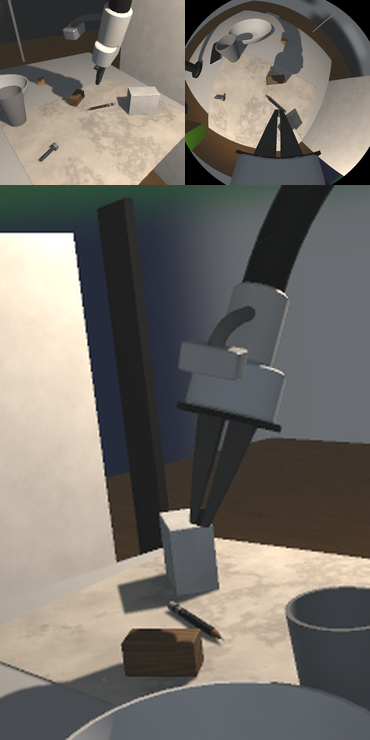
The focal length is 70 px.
dist the cube near [284, 41] to the block near [275, 79]? Reply in plain English. Answer: ~20.0 cm
Next, the distance between the bolt near [222, 98] and the phone near [217, 56]. Reply in plain English. Answer: I'd say 19.9 cm.
Between the cup near [230, 50] and the pencil near [275, 104], how far is it? Reply in plain English. Answer: Around 23.6 cm, point to point.
Judging by depth only, is the bolt near [222, 98] nearer to the viewer than the cube near [284, 41]? Write 1 for yes and 0 for no. Answer: 1
Camera distance of the point at [228, 126]? Reply in plain English. Answer: Depth: 19.4 cm.
